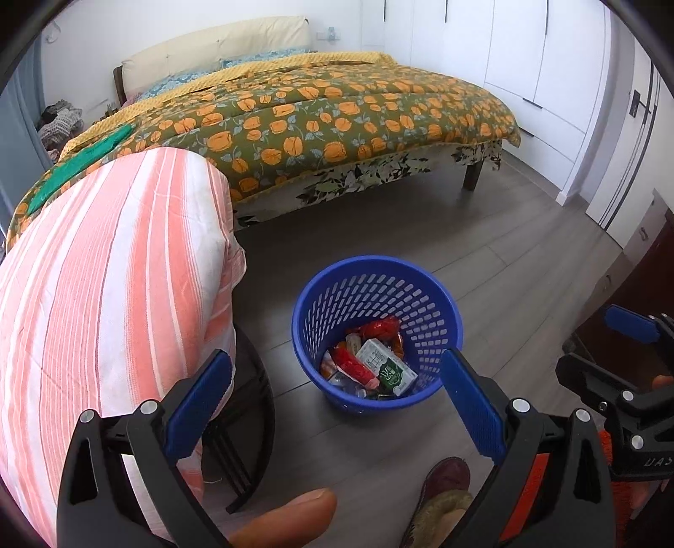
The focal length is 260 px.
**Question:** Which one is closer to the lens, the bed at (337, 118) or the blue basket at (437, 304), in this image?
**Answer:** The blue basket.

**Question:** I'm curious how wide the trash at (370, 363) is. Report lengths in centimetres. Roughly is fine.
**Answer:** About 6 cm.

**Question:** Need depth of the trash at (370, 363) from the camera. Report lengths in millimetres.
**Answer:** About 485 mm.

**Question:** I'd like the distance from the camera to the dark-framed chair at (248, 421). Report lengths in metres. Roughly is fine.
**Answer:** About 0.50 m.

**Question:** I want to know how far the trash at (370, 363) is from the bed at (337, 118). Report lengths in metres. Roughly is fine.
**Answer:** About 0.53 m.

